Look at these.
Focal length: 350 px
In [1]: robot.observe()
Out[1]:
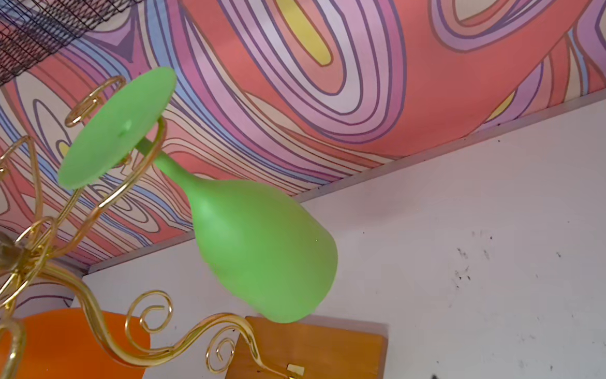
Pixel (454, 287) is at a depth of 0.399 meters.
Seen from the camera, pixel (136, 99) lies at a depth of 0.202 meters.
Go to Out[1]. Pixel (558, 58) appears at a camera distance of 0.424 meters.
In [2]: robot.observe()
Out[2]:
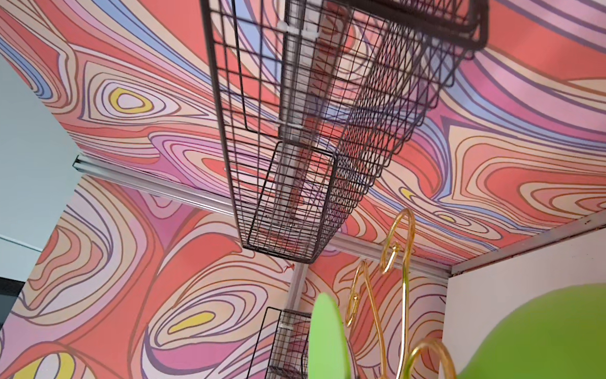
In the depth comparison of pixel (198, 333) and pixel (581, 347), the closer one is pixel (581, 347).
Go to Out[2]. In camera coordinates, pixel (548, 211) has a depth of 0.511 meters.
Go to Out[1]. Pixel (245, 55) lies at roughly 0.475 meters from the camera.
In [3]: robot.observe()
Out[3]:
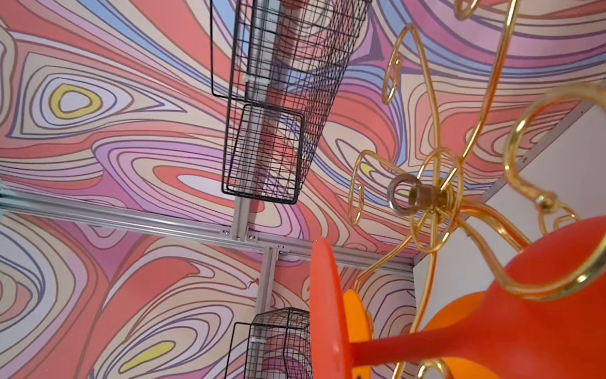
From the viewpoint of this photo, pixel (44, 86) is 0.617 meters away.
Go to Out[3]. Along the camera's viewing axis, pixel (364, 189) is 0.698 meters out.
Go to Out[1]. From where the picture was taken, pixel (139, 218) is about 0.744 meters away.
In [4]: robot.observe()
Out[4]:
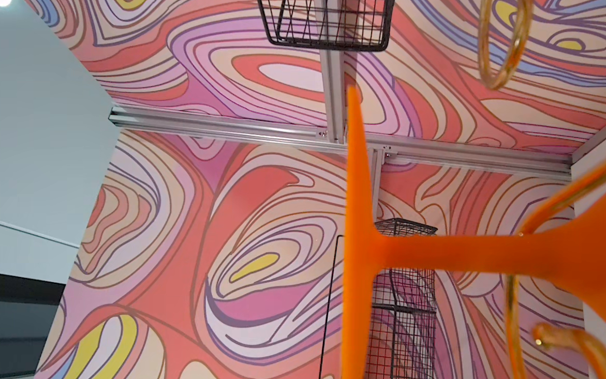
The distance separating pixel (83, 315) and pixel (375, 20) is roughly 0.701 meters.
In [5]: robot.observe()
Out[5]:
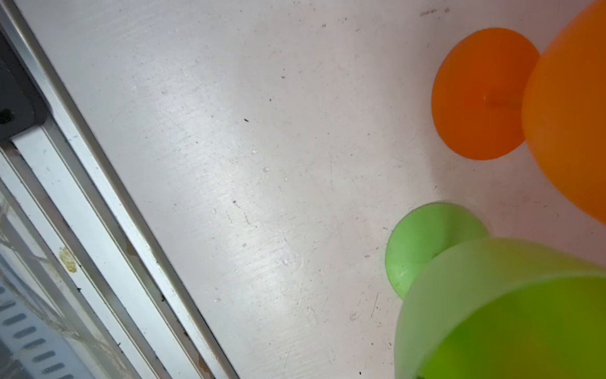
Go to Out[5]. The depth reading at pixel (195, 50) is 0.218 meters.
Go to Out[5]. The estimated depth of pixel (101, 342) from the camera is 0.270 meters.
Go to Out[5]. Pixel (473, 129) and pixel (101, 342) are 0.297 meters apart.
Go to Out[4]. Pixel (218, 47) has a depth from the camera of 0.605 meters.
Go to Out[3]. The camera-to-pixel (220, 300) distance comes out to 0.805 meters.
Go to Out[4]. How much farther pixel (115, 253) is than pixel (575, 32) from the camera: 0.315 meters.
